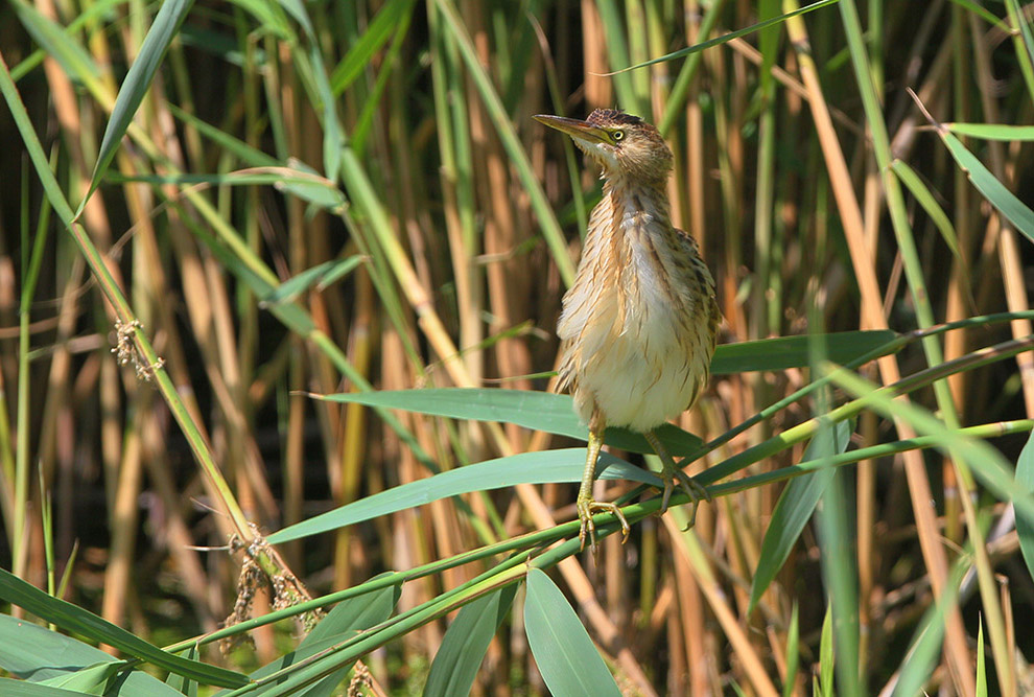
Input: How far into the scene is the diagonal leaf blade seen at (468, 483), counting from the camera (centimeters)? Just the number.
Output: 93.0
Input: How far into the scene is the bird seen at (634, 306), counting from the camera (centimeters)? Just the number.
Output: 104.0
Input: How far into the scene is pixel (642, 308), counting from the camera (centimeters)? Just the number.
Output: 103.8
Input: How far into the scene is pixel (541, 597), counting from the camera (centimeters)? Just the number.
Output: 88.9
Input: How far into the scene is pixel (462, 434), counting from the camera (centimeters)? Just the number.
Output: 136.6
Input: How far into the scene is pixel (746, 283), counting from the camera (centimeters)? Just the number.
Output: 129.8
